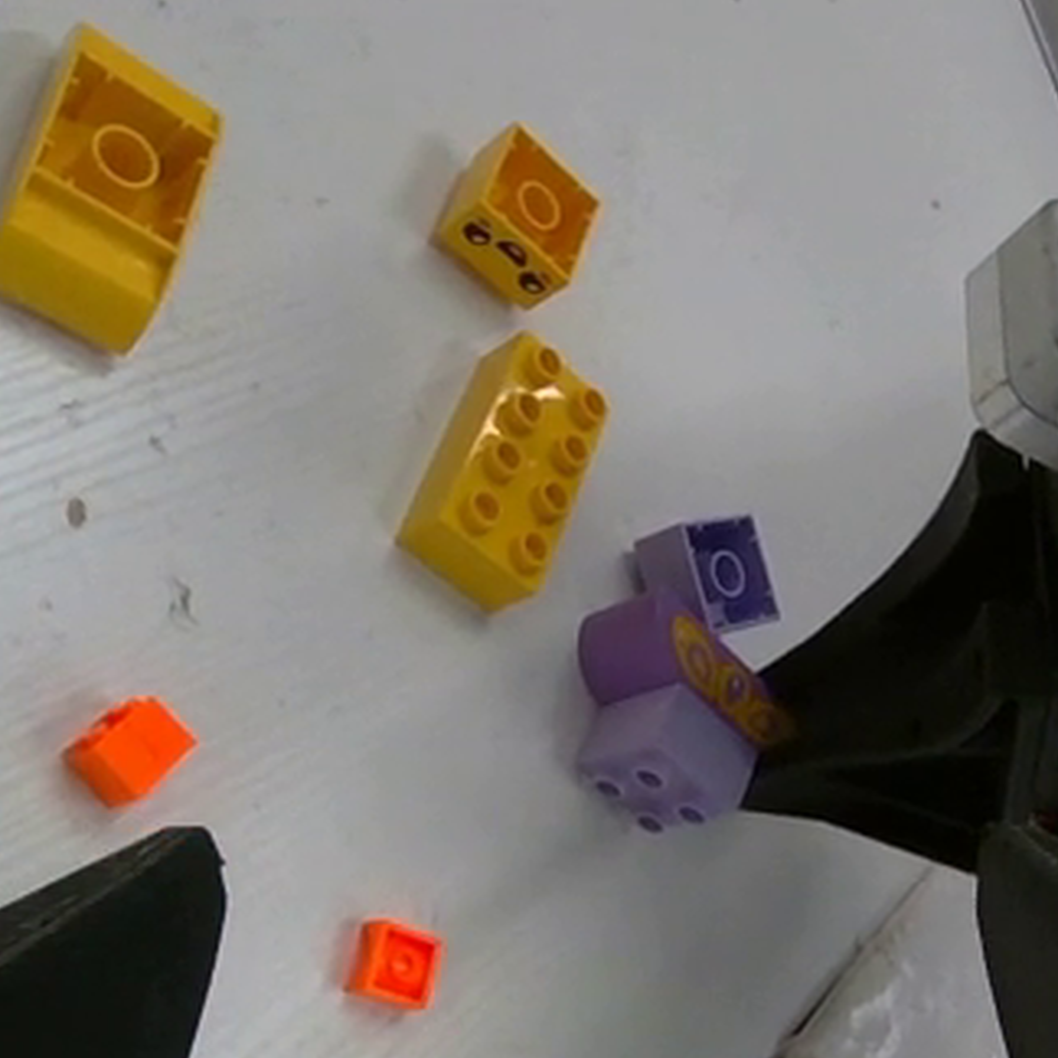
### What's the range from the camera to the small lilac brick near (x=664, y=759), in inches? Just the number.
12.4

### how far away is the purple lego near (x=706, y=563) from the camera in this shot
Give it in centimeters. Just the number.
35.4

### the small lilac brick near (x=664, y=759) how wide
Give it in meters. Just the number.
0.042

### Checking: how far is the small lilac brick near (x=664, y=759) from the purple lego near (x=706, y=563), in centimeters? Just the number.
6.6

